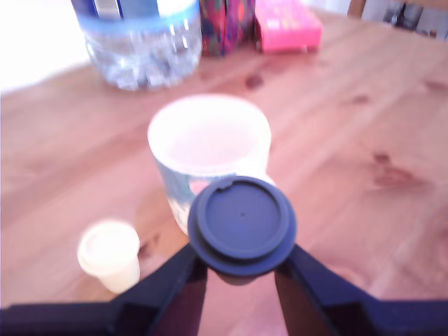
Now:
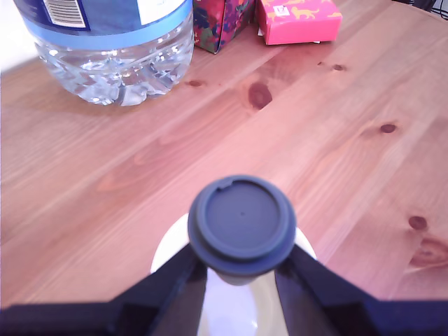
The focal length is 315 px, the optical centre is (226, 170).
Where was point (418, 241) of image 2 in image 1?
[382, 170]
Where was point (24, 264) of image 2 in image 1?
[63, 180]
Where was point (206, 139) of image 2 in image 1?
hidden
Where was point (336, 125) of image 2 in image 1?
[316, 99]
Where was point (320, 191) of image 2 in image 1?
[300, 139]
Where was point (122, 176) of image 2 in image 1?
[141, 130]
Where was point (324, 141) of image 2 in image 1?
[305, 109]
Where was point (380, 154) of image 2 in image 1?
[352, 116]
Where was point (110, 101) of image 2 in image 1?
[135, 84]
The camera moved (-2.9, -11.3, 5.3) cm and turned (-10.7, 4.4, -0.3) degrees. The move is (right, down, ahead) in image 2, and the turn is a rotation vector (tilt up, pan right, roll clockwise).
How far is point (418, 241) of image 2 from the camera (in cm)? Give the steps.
In image 1: (382, 170)
Lens distortion: small
Corrected for the turn = (382, 170) rotated by (10.7, -4.4, 0.3) degrees = (355, 112)
Shift in y = 112 - 241 = -129 px
Pixels from centre = 112 - 170 = -58 px
Depth = (focal length × move down - pixels from centre × move ahead) / shift = (315 × (-11.3) - (-58) × 5.3) / (-129) = (-3559.5 - (-307.4)) / (-129) = -3252.1 / (-129) = 25.2 cm
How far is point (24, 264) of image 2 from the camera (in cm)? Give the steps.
In image 1: (63, 180)
Lens distortion: small
Corrected for the turn = (63, 180) rotated by (10.7, -4.4, 0.3) degrees = (29, 119)
Shift in y = 119 - 264 = -145 px
Pixels from centre = 119 - 170 = -51 px
Depth = (focal length × move down - pixels from centre × move ahead) / shift = (315 × (-11.3) - (-51) × 5.3) / (-145) = (-3559.5 - (-270.3)) / (-145) = -3289.2 / (-145) = 22.7 cm
